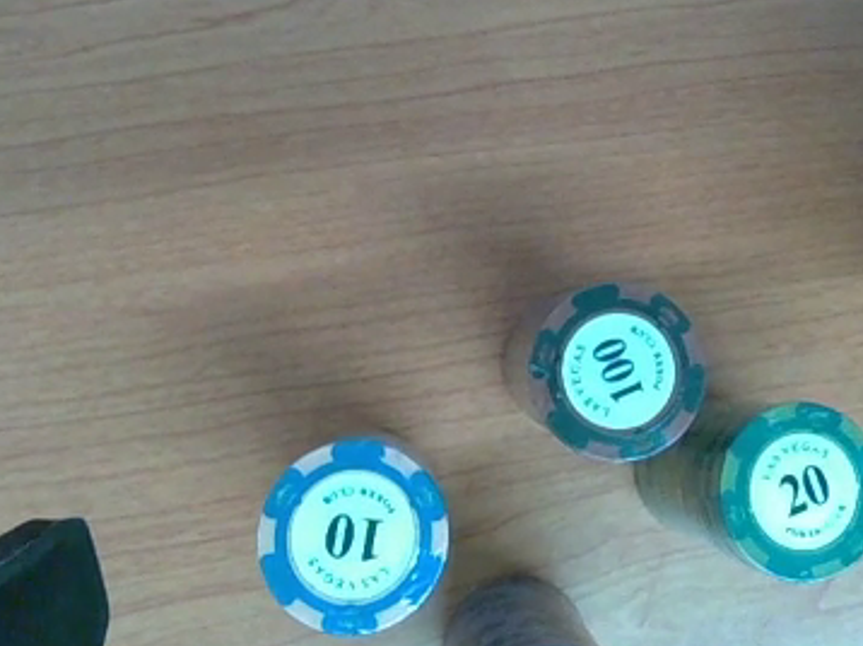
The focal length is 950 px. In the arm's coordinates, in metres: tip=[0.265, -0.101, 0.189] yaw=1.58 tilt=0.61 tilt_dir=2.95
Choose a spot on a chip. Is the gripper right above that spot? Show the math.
Chip: pixel (355, 517)
Spot straight below the gripper: (449, 459)
Gap right in the image ≈ -0.023 m
Gap up in the image ≈ -0.007 m
Image right, in the arm's axes = (cos(yaw), sin(yaw)) = (cos(1.58), sin(1.58)) = (-0.009, 1.000)
Image up, in the arm's axes = (-sin(yaw), cos(yaw)) = (-1.000, -0.009)
Move = gap right · image right + gap up · image up = -0.023 · (-0.009, 1.000) + (-0.007) · (-1.000, -0.009) = (0.007, -0.023) m
Target = tip + move = (0.265, -0.101) + (0.007, -0.023) = (0.272, -0.124) m
Distance to move = √(0.007² + (-0.023)²) = 0.024 m
Lined up (within 0.02 m)? 0.024 ≥ 0.02, so no
